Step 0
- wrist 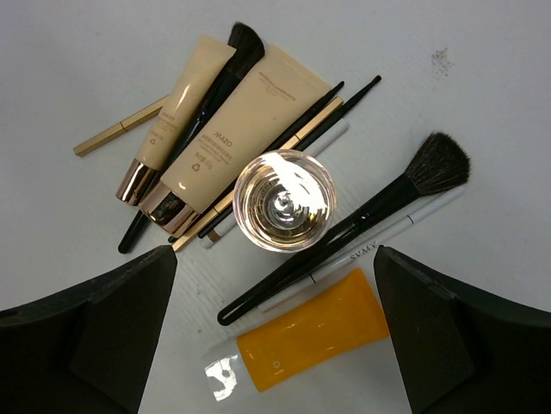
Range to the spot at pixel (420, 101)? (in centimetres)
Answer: The depth is 22.9 cm.
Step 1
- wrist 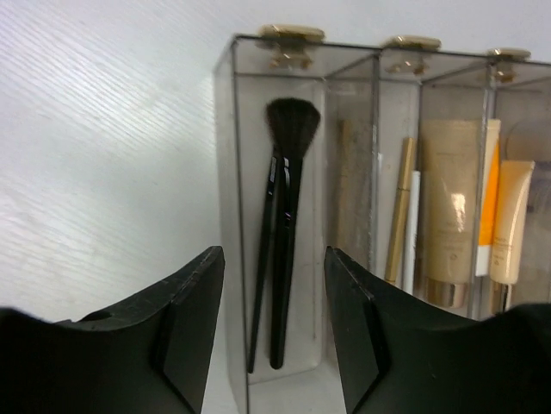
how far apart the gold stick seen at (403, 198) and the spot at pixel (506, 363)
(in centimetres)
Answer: Approximately 24.0 cm.
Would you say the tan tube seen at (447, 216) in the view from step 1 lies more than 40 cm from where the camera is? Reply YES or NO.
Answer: NO
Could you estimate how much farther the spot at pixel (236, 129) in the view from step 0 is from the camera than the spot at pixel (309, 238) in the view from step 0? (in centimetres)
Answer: It's 8.4 cm farther away.
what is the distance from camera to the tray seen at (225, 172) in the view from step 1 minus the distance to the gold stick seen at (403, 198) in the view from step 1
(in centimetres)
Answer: Estimated -4.1 cm.
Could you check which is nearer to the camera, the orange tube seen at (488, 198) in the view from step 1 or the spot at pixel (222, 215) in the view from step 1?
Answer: The spot at pixel (222, 215) in the view from step 1 is closer to the camera.
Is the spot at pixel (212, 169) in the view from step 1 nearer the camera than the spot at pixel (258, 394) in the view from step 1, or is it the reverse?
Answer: The spot at pixel (212, 169) in the view from step 1 is in front.
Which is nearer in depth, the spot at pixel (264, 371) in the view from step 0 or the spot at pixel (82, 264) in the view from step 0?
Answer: Looks like the spot at pixel (264, 371) in the view from step 0.
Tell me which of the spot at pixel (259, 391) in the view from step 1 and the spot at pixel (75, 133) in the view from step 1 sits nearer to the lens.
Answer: Pretty sure it's the spot at pixel (75, 133) in the view from step 1.
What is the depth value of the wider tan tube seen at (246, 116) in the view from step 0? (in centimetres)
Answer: Maybe 21.7 cm.
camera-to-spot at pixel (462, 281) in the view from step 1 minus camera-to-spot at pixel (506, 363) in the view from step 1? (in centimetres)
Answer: Approximately 20.8 cm.
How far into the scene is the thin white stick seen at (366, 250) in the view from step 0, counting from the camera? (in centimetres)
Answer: About 22.0 cm.
